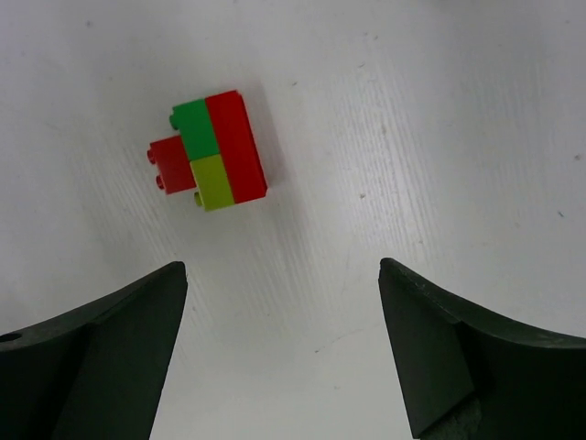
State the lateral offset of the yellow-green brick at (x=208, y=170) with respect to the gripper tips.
left by 1.8 inches
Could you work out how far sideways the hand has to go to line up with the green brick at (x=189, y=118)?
left by 2.1 inches
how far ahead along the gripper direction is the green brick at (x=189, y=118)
3.8 inches
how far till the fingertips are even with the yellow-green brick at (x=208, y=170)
3.1 inches
